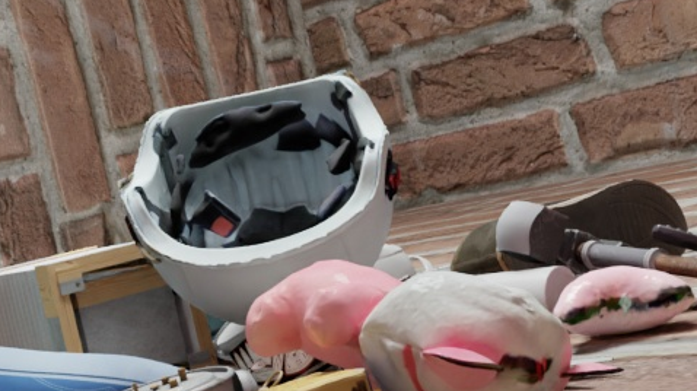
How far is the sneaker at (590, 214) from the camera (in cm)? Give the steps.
Opposite edges: (451, 259), (686, 218)
Real size across the view: about 23.5 cm
Size in pixels = sqrt((686 - 451)^2 + (259 - 218)^2) = 239 px
Focal length: about 1340 px
Depth = focal length * real size / size in pixels = 1340 * 23.5 / 239 = 131.8 cm
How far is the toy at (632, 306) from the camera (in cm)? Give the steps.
Opposite edges: (553, 308), (693, 292)
Real size across the view: about 10.5 cm
Size in pixels = sqrt((693 - 553)^2 + (308 - 292)^2) = 141 px
Depth = focal length * real size / size in pixels = 1340 * 10.5 / 141 = 99.8 cm
